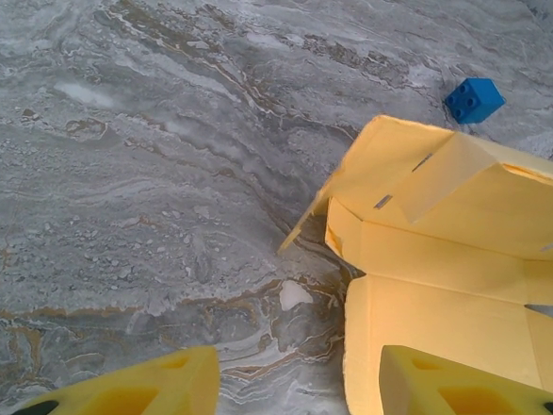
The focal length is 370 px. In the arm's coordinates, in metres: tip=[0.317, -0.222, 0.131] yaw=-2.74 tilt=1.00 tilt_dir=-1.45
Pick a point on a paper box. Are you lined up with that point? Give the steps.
Paper box: at (465, 228)
Spot straight below the gripper: (210, 397)
Error right in the image ≈ 0.155 m
Error up in the image ≈ 0.106 m
Image right, in the arm's axes = (cos(yaw), sin(yaw)) = (cos(-2.74), sin(-2.74)) = (-0.920, -0.391)
Image up, in the arm's axes = (-sin(yaw), cos(yaw)) = (0.391, -0.920)
Move = error right × image right + error up × image up = 0.155 × (-0.920, -0.391) + 0.106 × (0.391, -0.920) = (-0.101, -0.158) m
Target = tip + move = (0.317, -0.222) + (-0.101, -0.158) = (0.216, -0.380) m
Length of the move = √((-0.101)² + (-0.158)²) = 0.188 m
Lined up (within 0.02 m)? 0.188 ≥ 0.02, so no
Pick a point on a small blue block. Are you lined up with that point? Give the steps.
Small blue block: at (476, 98)
Spot straight below the gripper: (210, 397)
Error right in the image ≈ 0.220 m
Error up in the image ≈ 0.264 m
Image right, in the arm's axes = (cos(yaw), sin(yaw)) = (cos(-2.74), sin(-2.74)) = (-0.920, -0.391)
Image up, in the arm's axes = (-sin(yaw), cos(yaw)) = (0.391, -0.920)
Move = error right × image right + error up × image up = 0.220 × (-0.920, -0.391) + 0.264 × (0.391, -0.920) = (-0.099, -0.329) m
Target = tip + move = (0.317, -0.222) + (-0.099, -0.329) = (0.218, -0.551) m
Length of the move = √((-0.099)² + (-0.329)²) = 0.344 m
Lined up (within 0.02 m)? 0.344 ≥ 0.02, so no
